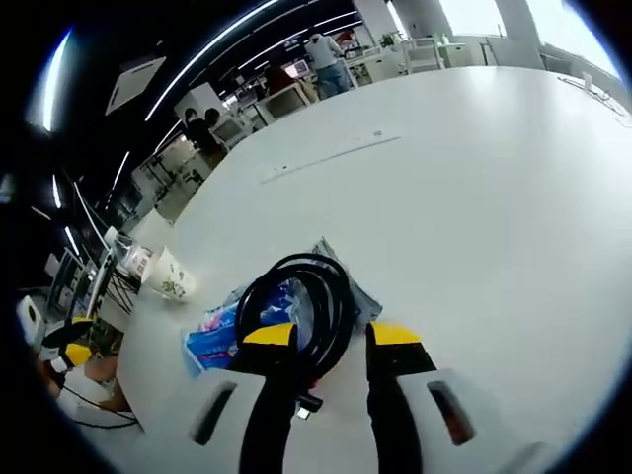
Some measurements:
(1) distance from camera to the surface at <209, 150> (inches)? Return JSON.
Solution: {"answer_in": 115.2}
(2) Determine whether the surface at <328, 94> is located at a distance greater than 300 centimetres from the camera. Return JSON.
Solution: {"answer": false}
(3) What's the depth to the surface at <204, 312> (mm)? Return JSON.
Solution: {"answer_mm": 233}
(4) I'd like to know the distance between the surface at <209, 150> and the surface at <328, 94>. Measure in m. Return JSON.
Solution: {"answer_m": 2.126}
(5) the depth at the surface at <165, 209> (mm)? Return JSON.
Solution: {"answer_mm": 3446}
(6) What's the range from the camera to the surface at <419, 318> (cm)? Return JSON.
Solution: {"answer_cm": 13.1}
